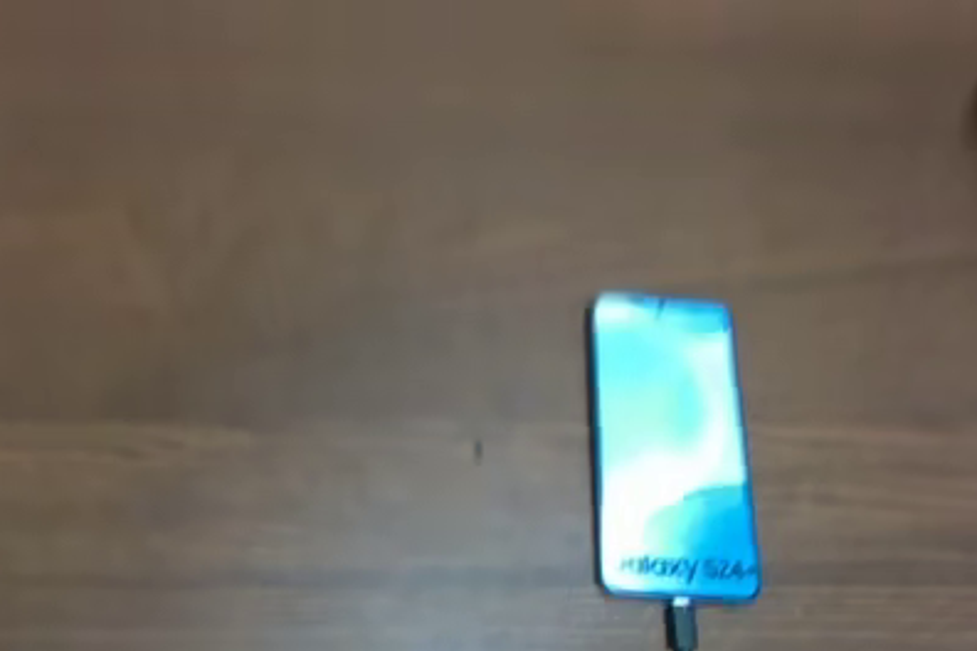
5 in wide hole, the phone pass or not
yes

